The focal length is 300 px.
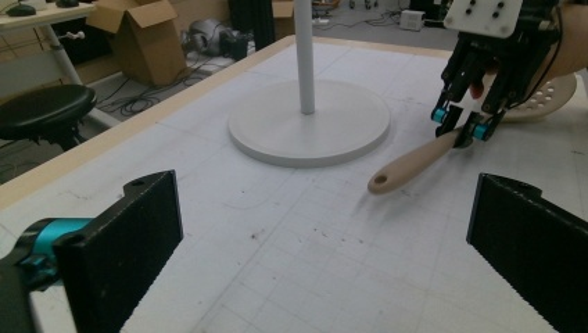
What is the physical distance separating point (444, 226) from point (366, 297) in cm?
9.6

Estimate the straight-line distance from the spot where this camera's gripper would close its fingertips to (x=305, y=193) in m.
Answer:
0.182

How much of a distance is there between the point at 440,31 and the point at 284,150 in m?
3.083

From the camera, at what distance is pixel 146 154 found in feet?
1.196

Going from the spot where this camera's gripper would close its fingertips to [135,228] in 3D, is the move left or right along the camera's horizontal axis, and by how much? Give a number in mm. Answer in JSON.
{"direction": "left", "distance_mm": 45}

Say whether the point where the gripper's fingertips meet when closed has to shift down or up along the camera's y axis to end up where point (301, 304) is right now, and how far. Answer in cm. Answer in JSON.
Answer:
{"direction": "down", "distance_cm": 8.8}

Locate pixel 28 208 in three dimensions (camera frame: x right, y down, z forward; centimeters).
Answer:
(-26.8, 4.3, 30.1)

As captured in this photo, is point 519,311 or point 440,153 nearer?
point 519,311

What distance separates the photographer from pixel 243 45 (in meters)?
2.439

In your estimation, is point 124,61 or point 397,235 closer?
point 397,235

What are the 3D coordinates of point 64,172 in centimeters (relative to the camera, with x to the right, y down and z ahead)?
(-26.8, 0.7, 34.8)

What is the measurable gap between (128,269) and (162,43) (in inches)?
92.41

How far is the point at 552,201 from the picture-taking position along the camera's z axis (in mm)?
267

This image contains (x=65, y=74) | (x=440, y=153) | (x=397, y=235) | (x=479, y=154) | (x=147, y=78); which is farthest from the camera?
(x=147, y=78)

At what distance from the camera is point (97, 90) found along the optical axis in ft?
7.126

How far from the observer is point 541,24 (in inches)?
9.78

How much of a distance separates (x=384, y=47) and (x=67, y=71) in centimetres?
175.5

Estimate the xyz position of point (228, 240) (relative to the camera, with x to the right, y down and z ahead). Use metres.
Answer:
(-0.056, 0.063, 0.256)

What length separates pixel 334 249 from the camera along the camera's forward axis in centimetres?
24.2

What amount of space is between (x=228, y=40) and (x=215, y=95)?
7.247 feet

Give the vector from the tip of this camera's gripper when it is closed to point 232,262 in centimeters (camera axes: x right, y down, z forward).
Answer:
(-5.9, 6.9, 12.5)

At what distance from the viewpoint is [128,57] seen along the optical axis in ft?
7.026

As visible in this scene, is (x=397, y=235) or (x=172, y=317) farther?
(x=397, y=235)

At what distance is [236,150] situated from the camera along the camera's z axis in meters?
0.360

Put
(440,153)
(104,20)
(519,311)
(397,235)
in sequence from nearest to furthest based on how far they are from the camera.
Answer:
1. (519,311)
2. (397,235)
3. (440,153)
4. (104,20)

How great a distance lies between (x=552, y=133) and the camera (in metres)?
0.348

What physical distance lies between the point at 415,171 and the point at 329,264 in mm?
118
